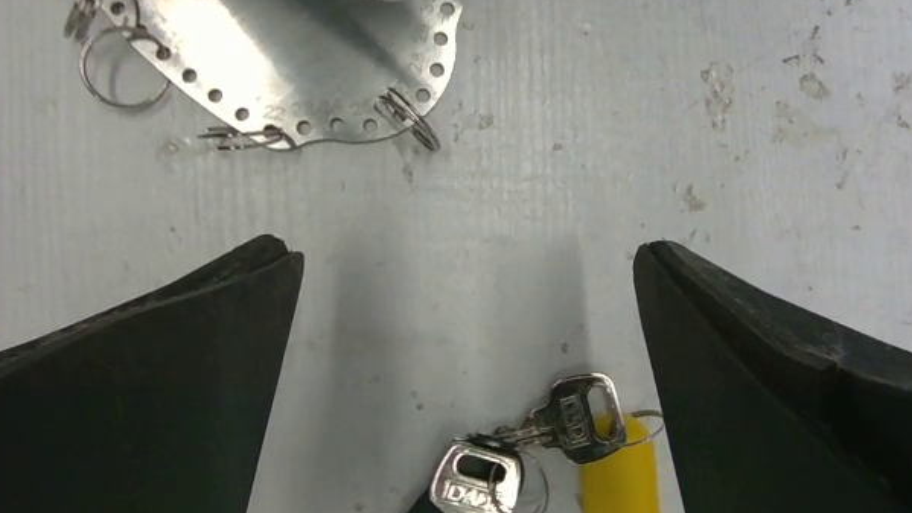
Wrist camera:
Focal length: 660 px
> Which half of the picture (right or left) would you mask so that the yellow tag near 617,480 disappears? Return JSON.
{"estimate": "right"}
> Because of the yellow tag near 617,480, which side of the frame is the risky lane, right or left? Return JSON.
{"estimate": "right"}
